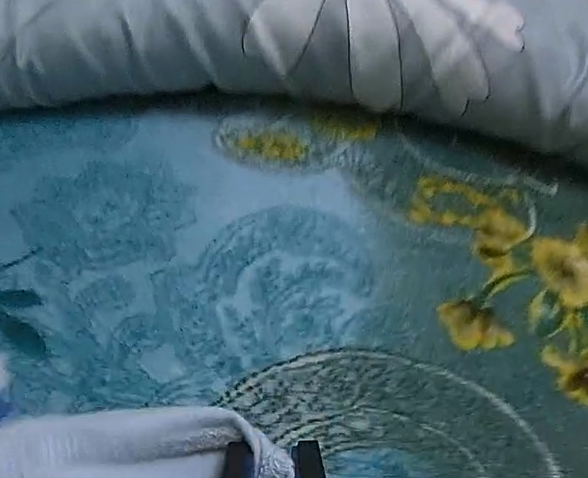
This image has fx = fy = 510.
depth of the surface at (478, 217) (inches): 9.1
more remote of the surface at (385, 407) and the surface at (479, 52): surface at (479, 52)
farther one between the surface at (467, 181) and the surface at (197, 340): surface at (467, 181)
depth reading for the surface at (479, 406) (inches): 6.5
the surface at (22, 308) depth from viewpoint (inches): 7.1
